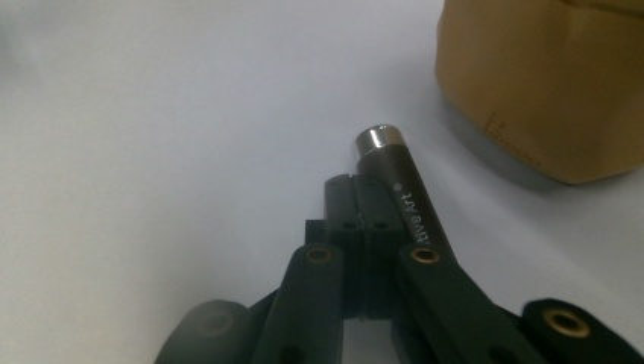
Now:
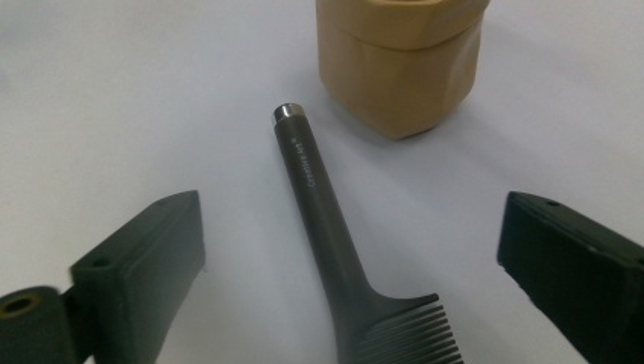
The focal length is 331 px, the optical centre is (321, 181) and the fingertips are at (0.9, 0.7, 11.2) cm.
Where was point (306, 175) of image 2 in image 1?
[420, 242]
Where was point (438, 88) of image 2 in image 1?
out of view
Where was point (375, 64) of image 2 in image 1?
[587, 51]
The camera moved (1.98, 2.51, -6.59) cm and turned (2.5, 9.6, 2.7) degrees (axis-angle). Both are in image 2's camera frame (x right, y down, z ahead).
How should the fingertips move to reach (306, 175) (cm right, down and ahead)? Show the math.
In image 1: (420, 242)
Lens distortion: small
With the camera's turn undone = (420, 242) rotated by (-2.5, -9.6, -2.7) degrees = (366, 251)
Shift in y = 251 − 175 = 76 px
Pixels from centre = 251 − 181 = 70 px
Depth = (focal length × move down − pixels from centre × move ahead) / shift = (331 × 2.51 − 70 × (-6.59)) / 76 = (830.81 − (-461.3)) / 76 = 1292.11 / 76 = 17.0 cm
Right of the camera = (x − centre x) × depth / focal length = (306 − 321) × 17.0 / 331 = -0.8 cm
Down from the camera = (y − centre y) × depth / focal length = (175 − 181) × 17.0 / 331 = -0.3 cm
Offset = (right, down, depth) − fingertips = (-0.8, -0.3, 17.0) − (0.9, 0.7, 11.2) = (-1.7, -1.0, 5.8) cm
Between the fingers? no
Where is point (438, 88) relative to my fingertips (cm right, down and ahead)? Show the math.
In image 1: out of view, so can't triangulate
Depth ≈ 15.2 cm
Right of the camera = (x − centre x) × depth / focal length = (438 − 321) × 15.2 / 331 = 5.4 cm
Down from the camera = (y − centre y) × depth / focal length = (88 − 181) × 15.2 / 331 = -4.3 cm
Offset = (right, down, depth) − fingertips = (5.4, -4.3, 15.2) − (0.9, 0.7, 11.2) = (4.5, -5.0, 4.0) cm
Between the fingers? no
